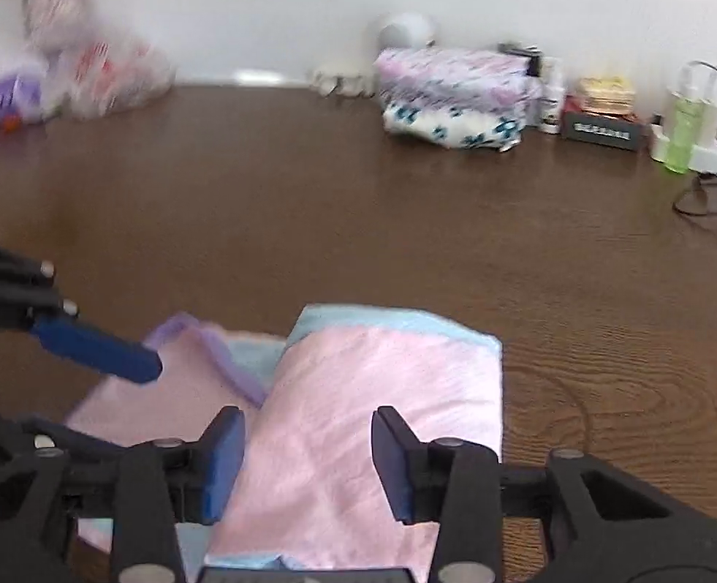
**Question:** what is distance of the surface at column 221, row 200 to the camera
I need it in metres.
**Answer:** It's roughly 0.463 m from the lens.

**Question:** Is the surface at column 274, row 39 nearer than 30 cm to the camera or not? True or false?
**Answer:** false

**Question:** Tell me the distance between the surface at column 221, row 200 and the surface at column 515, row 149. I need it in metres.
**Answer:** They're about 0.326 m apart.

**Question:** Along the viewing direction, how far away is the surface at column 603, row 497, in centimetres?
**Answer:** The surface at column 603, row 497 sits about 7.7 cm away.

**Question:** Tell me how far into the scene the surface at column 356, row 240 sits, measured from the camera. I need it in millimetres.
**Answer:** Approximately 405 mm.

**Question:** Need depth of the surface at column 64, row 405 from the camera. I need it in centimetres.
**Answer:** Its depth is about 25.7 cm.

